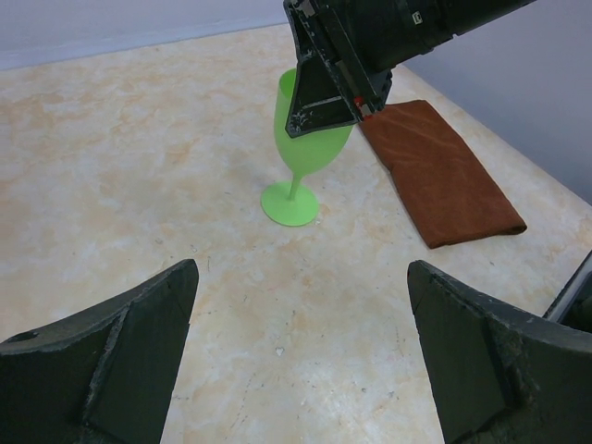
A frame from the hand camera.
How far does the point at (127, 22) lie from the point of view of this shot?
60 cm.
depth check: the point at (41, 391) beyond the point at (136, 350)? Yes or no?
No.
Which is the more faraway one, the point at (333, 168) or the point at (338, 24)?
The point at (333, 168).
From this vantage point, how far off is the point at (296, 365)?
35 cm.
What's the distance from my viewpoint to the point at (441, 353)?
11 cm.
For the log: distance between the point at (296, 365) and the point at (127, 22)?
61 cm.
